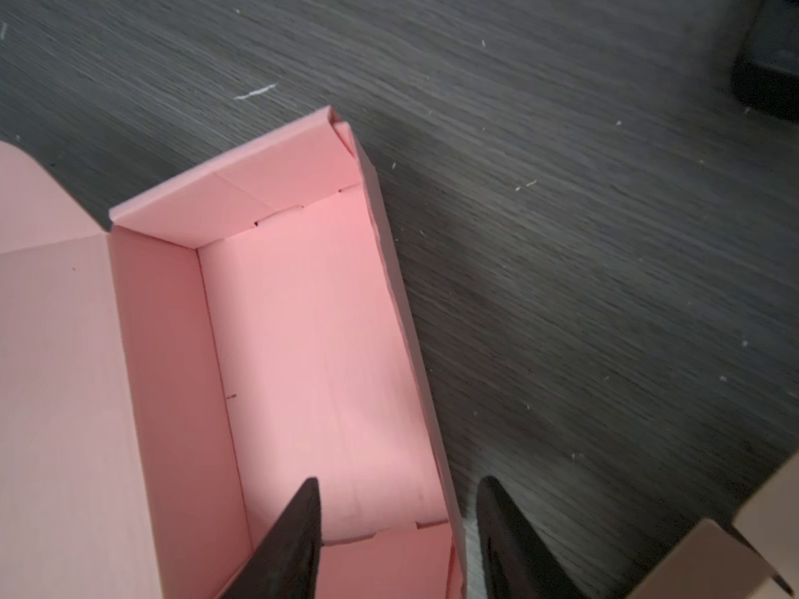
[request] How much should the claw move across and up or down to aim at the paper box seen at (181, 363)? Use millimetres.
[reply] left: 94 mm, up: 0 mm
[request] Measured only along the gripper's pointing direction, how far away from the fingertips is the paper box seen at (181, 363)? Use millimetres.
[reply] 58 mm
